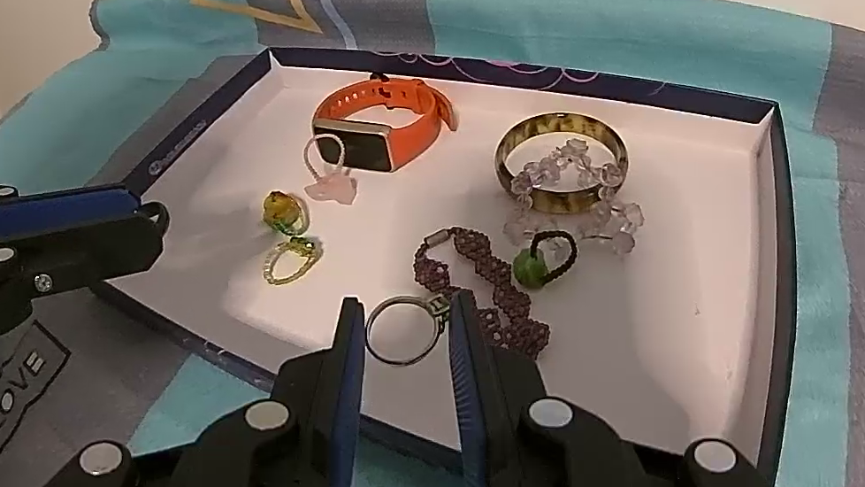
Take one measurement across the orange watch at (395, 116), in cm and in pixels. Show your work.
Real size ≈ 7.0 cm
Edges: (320, 151), (444, 95)
Size in the image = sqrt((444 - 320)^2 + (151 - 95)^2) = 136 px
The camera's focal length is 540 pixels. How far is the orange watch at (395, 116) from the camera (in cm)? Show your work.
Distance from the camera = focal length * real size / size in the image = 540 * 7.0 / 136 = 27.8 cm
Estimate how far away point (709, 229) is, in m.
0.201
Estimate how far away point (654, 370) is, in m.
0.165
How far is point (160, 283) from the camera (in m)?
0.240
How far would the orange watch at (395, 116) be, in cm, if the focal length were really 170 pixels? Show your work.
Distance from the camera = focal length * real size / size in the image = 170 * 7.0 / 136 = 8.8 cm
